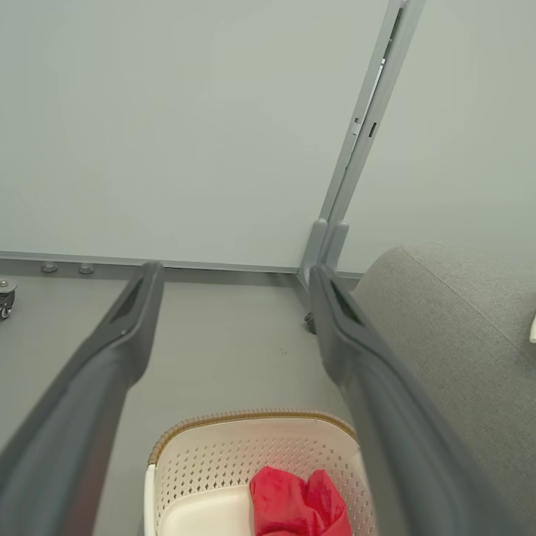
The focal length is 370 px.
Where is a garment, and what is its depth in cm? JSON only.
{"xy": [299, 508], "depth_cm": 44.7}
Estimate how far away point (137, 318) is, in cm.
8.6
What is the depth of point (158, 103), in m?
0.747
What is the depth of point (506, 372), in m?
0.432
